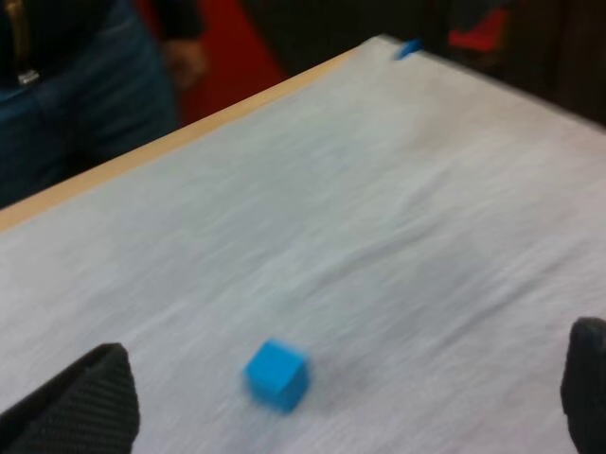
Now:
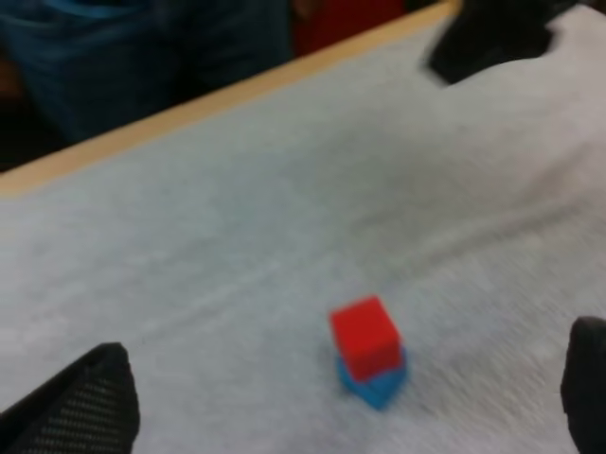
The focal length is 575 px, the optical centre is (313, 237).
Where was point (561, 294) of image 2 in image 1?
[436, 293]
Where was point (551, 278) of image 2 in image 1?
[426, 281]
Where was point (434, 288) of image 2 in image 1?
[328, 304]
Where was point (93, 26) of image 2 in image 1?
out of view
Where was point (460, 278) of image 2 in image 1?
[350, 292]
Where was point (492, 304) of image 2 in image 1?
[380, 309]
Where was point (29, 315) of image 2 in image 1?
out of view
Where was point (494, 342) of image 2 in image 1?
[384, 341]
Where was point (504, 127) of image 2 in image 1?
[375, 164]
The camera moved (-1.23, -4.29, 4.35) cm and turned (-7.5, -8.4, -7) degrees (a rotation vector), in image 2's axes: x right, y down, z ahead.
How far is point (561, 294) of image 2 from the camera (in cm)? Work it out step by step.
In image 1: (436, 293)
Lens distortion: small
Without the rotation = (436, 293) rotated by (7.5, 8.4, 7) degrees = (523, 239)
Shift in y = 239 - 294 = -55 px
Pixels from centre = 239 - 237 = 2 px
Depth = (focal length * move down - pixels from centre * move ahead) / shift = (575 * (-4.29) - 2 * 4.35) / (-55) = (-2466.75 - 8.7) / (-55) = -2475.45 / (-55) = 45.0 cm
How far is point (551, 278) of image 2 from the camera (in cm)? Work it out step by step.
In image 1: (426, 281)
Lens distortion: small
Without the rotation = (426, 281) rotated by (7.5, 8.4, 7) degrees = (514, 225)
Shift in y = 225 - 278 = -53 px
Pixels from centre = 225 - 237 = -12 px
Depth = (focal length * move down - pixels from centre * move ahead) / shift = (575 * (-4.29) - (-12) * 4.35) / (-53) = (-2466.75 - (-52.2)) / (-53) = -2414.55 / (-53) = 45.6 cm
